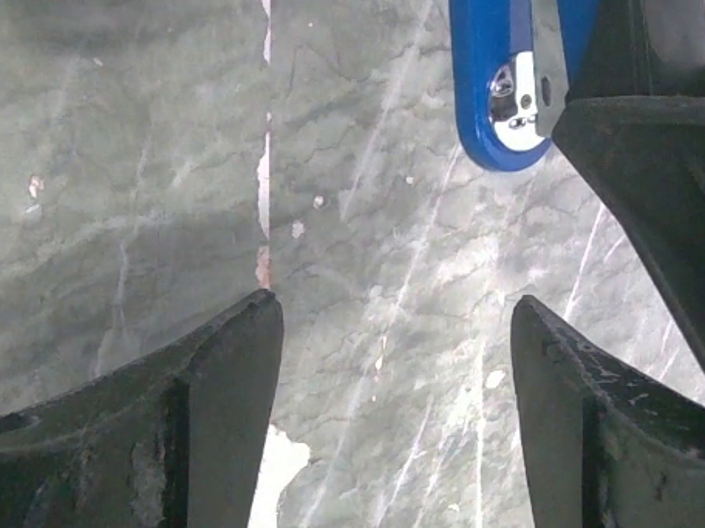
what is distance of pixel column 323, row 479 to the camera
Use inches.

7.7 in

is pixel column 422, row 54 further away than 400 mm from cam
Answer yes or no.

no

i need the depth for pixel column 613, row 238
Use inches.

9.6 in

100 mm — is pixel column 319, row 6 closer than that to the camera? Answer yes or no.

no

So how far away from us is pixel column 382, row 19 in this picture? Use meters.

0.166 m

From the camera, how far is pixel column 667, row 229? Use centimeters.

13.4 cm

